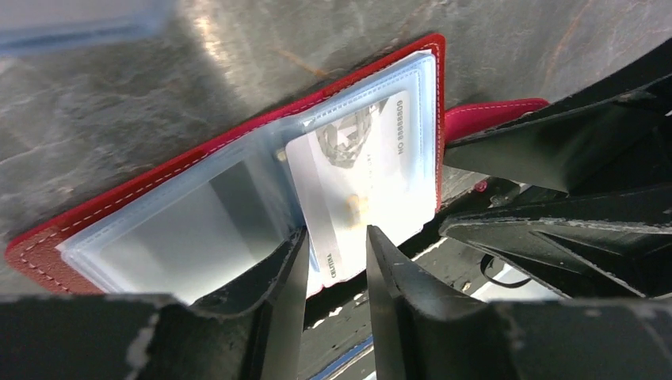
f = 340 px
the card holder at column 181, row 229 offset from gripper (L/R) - left: 5.2 cm
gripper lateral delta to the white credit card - right: 0.8 cm
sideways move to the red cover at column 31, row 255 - left: 8.5 cm
